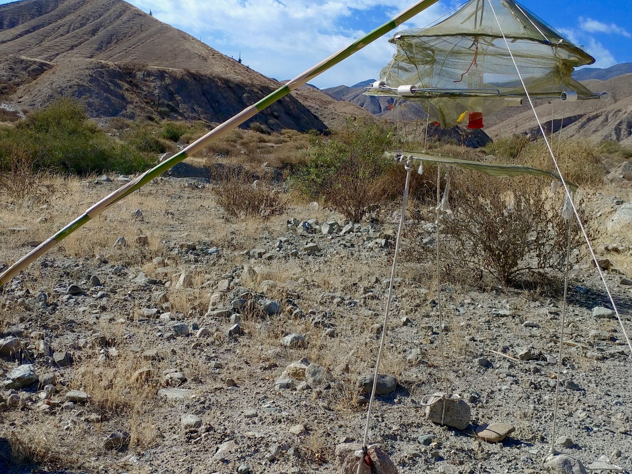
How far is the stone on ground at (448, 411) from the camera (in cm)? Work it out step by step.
Endpoints: (425, 411), (470, 411)
Real size: about 25.4 cm
Size in the image = 470 - 425 = 45 px
Focal length: about 590 px
Depth = focal length * real size / size in the image = 590 * 25.4 / 45 = 333.0 cm
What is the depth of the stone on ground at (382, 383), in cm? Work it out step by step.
Endpoints: (357, 383), (396, 385)
Real size: about 24.4 cm
Size in the image = sqrt((396 - 357)^2 + (385 - 383)^2) = 39 px
Depth = focal length * real size / size in the image = 590 * 24.4 / 39 = 369.1 cm
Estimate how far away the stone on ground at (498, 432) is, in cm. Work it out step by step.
Endpoints: (477, 432), (512, 432)
Real size: about 19.2 cm
Size in the image = 512 - 477 = 35 px
Depth = focal length * real size / size in the image = 590 * 19.2 / 35 = 323.7 cm
